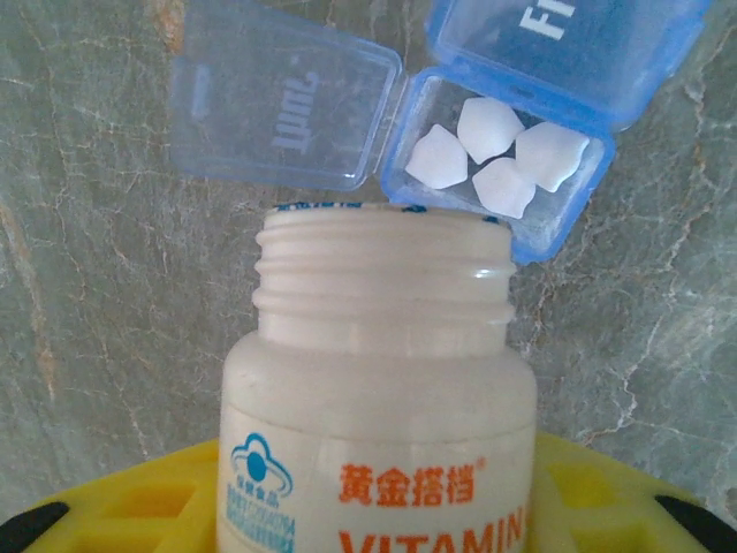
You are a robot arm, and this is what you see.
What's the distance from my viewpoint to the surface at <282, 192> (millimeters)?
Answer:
129 millimeters
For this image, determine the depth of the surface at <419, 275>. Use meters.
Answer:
0.056 meters
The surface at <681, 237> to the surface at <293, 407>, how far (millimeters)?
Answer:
94 millimeters
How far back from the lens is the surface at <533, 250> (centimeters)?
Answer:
10.3 centimeters
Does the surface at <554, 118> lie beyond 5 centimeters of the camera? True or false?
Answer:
True
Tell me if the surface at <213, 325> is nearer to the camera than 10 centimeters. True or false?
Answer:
False
